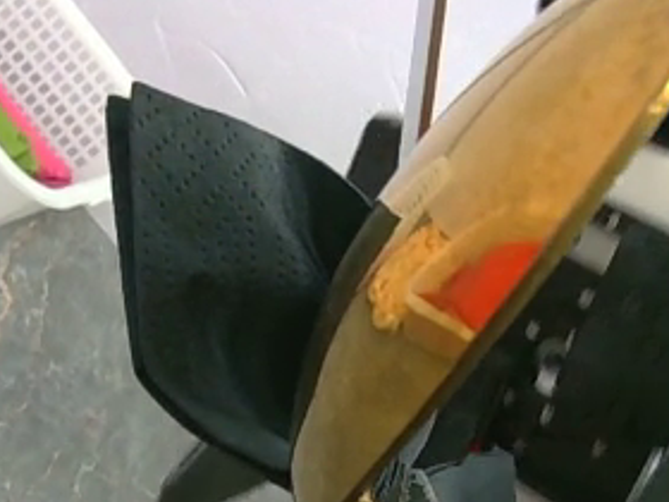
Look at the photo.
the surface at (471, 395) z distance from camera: 26.5 centimetres.
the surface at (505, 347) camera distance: 26.7 centimetres.
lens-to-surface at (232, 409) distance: 14.6 centimetres.
